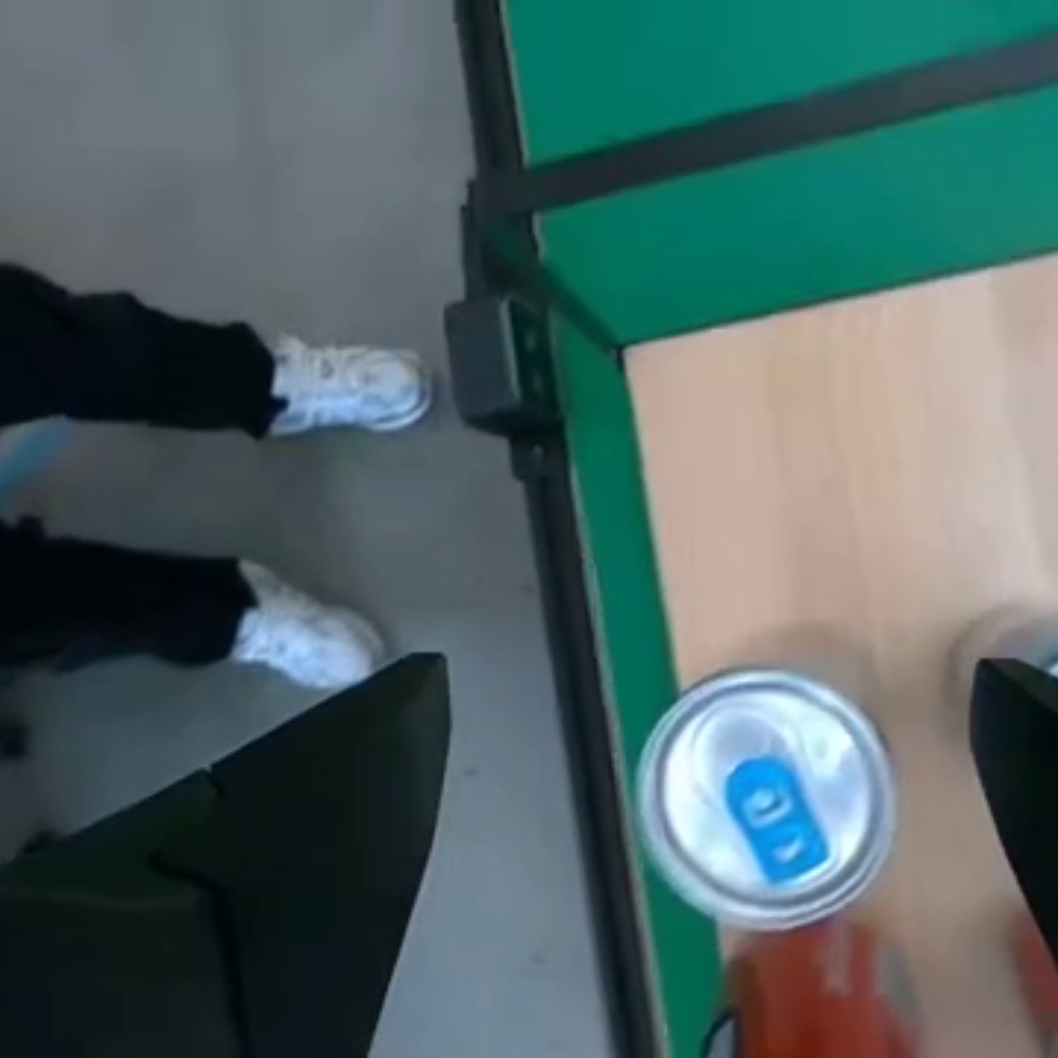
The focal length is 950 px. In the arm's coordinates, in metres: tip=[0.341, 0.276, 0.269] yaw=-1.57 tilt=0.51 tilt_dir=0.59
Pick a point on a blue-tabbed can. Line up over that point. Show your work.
Blue-tabbed can: pixel (765, 800)
Going straight down, the gripper lands at: (848, 628)
Error right in the picture ≈ -0.006 m
Error up in the picture ≈ -0.027 m
Picture right, in the arm's axes = (cos(yaw), sin(yaw)) = (cos(-1.57), sin(-1.57)) = (0.001, -1.000)
Picture up, in the arm's axes = (-sin(yaw), cos(yaw)) = (1.000, 0.001)
Move = error right · picture right + error up · picture up = -0.006 · (0.001, -1.000) + (-0.027) · (1.000, 0.001) = (-0.027, 0.006) m
New position = tip + move = (0.341, 0.276) + (-0.027, 0.006) = (0.314, 0.282) m
Distance to move = √((-0.027)² + 0.006²) = 0.028 m
Lined up before moving (within 0.02 m)? 0.028 ≥ 0.02, so no
